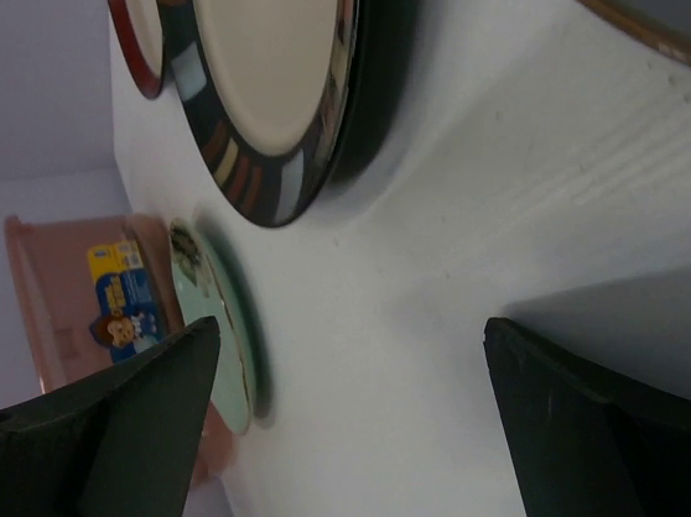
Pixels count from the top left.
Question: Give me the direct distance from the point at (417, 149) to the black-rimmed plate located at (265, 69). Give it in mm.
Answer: 125mm.

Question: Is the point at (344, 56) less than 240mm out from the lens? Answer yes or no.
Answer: Yes.

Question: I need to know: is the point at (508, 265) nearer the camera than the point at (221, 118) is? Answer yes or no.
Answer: Yes.

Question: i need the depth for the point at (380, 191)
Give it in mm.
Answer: 190mm.

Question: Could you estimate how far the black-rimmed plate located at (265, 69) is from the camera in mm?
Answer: 252mm.

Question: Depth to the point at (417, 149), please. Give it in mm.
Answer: 164mm.

